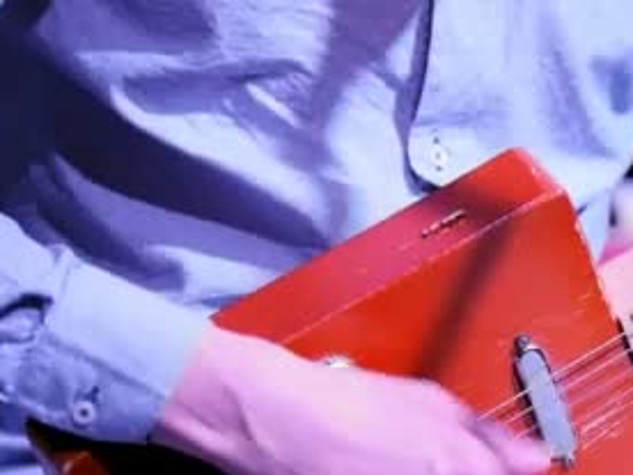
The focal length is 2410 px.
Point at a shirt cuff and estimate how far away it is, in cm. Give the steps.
Location: (106, 356)
Edge pixels: (35, 418), (175, 304)
Apparent size = sqrt((175 - 35)^2 + (418 - 304)^2) = 181 px
True size ≈ 9.5 cm
Depth = focal length * true size / apparent size = 2410 * 9.5 / 181 = 126.5 cm
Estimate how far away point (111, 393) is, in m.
1.26
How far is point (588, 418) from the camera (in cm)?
139.3
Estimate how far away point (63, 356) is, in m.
1.26
